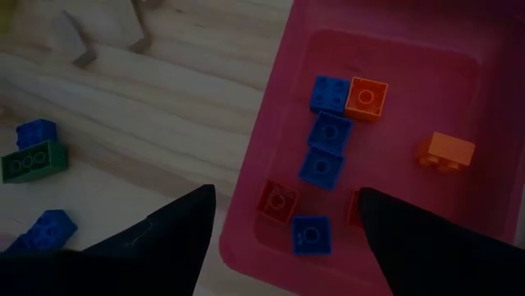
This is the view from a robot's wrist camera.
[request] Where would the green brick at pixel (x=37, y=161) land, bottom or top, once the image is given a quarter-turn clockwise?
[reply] top
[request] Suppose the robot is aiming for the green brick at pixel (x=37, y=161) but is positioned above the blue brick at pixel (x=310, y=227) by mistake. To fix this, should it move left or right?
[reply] left
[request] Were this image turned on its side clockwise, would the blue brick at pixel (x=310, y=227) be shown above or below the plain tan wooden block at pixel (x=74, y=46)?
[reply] below
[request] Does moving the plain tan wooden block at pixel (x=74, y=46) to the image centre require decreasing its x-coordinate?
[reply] no
